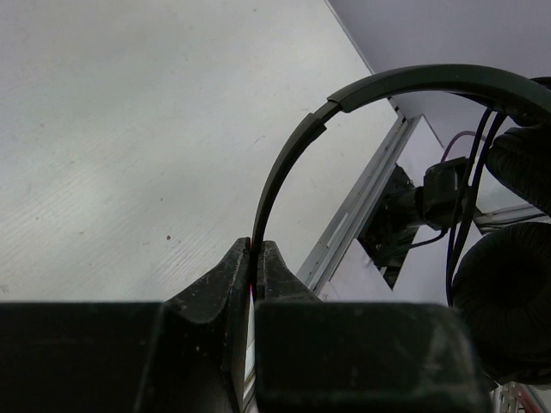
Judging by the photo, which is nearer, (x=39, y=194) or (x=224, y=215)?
(x=39, y=194)

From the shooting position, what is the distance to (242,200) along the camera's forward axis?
1.321ft

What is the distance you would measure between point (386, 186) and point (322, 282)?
0.773ft

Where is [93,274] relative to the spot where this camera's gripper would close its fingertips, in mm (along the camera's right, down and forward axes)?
(-146, 39, 141)

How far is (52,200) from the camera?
283 millimetres

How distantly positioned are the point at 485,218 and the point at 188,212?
65.5 centimetres

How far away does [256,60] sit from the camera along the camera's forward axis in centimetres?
47.4

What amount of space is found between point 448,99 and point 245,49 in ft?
1.517

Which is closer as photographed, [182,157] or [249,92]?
[182,157]

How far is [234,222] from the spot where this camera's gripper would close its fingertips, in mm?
242

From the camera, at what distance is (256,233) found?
0.418 ft

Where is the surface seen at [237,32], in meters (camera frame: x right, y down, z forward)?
(-0.044, -0.245, 0.463)

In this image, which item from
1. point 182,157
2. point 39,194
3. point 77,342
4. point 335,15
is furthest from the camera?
point 335,15

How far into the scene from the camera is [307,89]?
527 millimetres

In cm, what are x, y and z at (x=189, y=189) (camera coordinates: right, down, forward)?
(-8.5, -2.2, 36.4)

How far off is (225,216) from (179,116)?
0.123 meters

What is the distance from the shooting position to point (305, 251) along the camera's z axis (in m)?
0.445

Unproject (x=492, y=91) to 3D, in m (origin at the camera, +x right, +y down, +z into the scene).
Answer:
(0.075, -0.040, 0.112)

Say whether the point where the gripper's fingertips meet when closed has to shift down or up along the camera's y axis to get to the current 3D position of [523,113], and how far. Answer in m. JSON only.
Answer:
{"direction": "up", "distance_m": 0.051}

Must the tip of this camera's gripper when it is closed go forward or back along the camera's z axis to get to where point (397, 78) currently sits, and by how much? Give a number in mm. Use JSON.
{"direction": "back", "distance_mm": 41}

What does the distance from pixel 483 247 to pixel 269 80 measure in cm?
38.8

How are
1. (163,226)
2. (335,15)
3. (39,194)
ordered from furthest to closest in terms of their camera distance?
(335,15) → (163,226) → (39,194)

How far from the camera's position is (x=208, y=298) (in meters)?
0.083

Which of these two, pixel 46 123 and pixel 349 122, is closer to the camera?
pixel 46 123

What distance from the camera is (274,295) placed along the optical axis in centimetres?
8.5

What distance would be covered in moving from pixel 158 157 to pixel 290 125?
0.683 ft

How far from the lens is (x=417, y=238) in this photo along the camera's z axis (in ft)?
2.043
